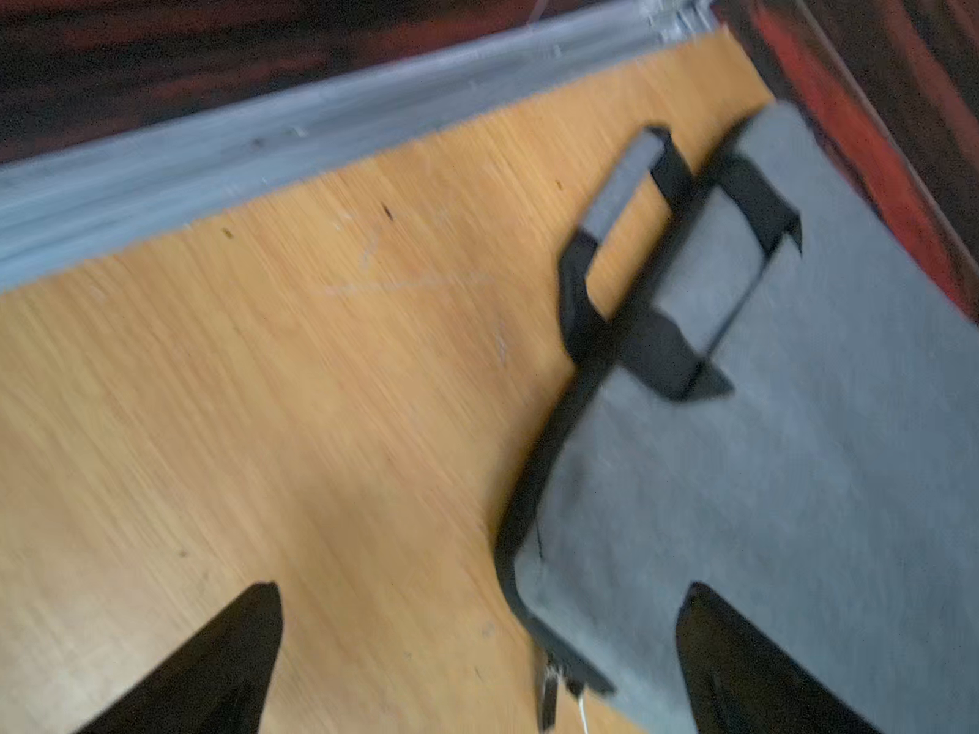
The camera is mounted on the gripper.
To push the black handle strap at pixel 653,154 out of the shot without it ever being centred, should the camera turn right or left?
left
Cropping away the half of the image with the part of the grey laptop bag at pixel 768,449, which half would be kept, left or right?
left
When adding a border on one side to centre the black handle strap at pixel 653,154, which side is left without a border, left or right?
left
